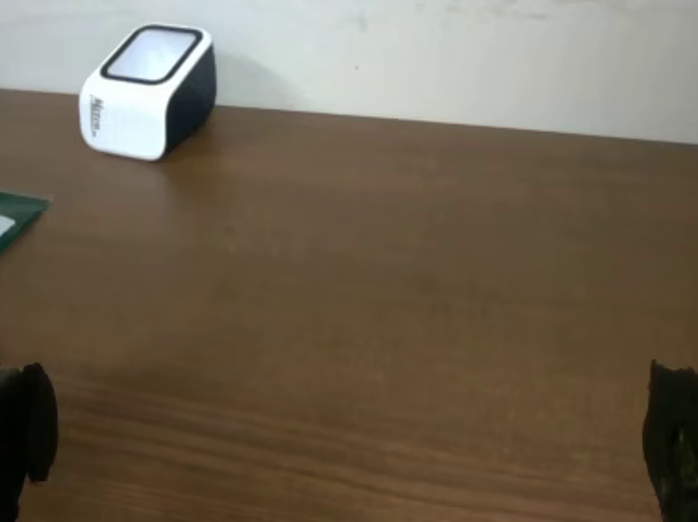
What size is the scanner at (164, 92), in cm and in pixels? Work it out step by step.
Real span ≈ 12.6 cm
Edges: (80, 92), (215, 92)
Span in the image = 215 − 80 = 135 px
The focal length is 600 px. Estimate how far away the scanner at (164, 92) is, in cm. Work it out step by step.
Depth = focal length × real span ÷ span in the image = 600 × 12.6 ÷ 135 = 56.0 cm
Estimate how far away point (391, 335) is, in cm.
34.9
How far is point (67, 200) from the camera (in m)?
0.476
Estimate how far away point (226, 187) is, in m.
0.499
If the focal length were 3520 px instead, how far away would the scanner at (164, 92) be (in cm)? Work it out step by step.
Depth = focal length × real span ÷ span in the image = 3520 × 12.6 ÷ 135 = 328.5 cm
